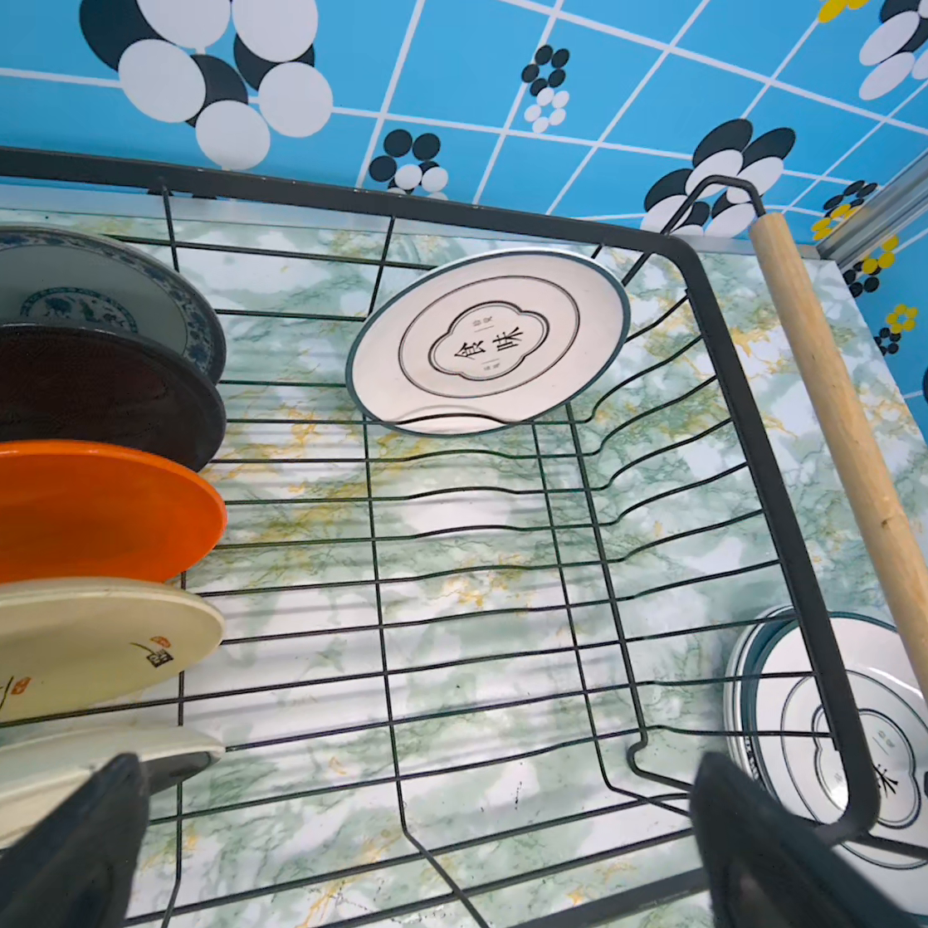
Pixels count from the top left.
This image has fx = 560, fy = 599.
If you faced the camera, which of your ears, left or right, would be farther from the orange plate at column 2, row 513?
left
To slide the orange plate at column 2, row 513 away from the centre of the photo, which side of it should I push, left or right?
right
